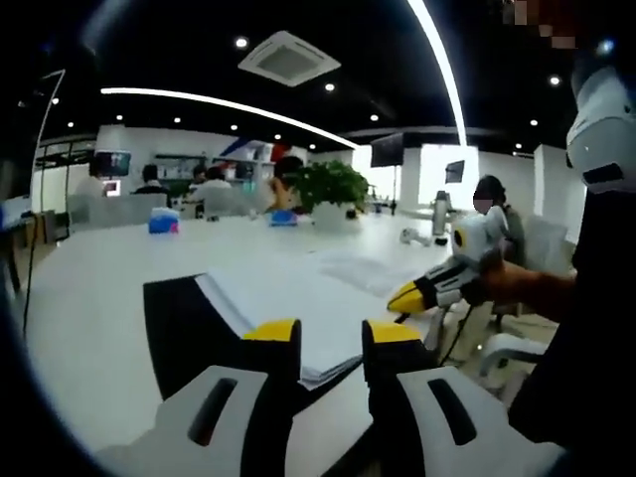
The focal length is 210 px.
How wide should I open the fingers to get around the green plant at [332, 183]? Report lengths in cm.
17.3 cm.
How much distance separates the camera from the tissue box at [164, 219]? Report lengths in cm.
62.5 cm.
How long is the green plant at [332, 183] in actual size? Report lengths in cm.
29.5 cm.
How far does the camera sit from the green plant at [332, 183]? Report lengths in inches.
32.4 in.
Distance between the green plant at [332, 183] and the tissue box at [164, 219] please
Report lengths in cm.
68.6 cm.
